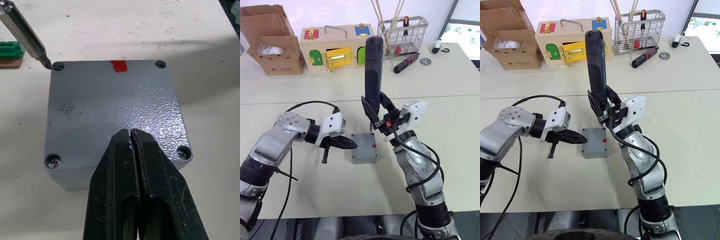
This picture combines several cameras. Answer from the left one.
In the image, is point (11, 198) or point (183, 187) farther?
point (11, 198)

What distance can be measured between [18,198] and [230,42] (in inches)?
10.97

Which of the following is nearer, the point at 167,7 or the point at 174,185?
the point at 174,185

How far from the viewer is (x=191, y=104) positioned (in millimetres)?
191

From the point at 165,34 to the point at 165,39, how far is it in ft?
0.034

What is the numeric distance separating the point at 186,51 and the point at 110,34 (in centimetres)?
9.0

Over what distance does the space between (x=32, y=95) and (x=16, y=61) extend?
0.146 feet

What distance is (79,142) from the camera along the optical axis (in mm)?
99

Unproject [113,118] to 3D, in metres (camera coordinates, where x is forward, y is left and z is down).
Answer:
(0.109, 0.004, -0.001)

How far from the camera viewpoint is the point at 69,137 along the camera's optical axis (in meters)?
0.100

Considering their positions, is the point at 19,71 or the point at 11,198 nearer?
the point at 11,198

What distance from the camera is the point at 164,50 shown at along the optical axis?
0.740 feet

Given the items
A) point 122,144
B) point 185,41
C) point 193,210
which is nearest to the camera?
point 193,210

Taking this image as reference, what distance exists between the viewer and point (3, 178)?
13.8 cm

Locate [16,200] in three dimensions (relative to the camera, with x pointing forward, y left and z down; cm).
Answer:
(13.2, 7.2, 5.6)

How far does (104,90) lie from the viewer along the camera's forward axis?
0.117m

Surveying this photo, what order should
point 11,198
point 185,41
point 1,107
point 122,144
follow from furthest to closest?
point 185,41 → point 1,107 → point 11,198 → point 122,144

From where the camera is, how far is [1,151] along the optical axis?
0.485ft

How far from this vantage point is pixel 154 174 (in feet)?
0.213

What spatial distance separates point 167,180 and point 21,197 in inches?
4.51

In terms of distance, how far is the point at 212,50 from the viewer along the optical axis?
0.234 m

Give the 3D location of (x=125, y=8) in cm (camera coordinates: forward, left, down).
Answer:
(25.8, -0.7, -14.8)

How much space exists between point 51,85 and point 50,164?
1.88 inches
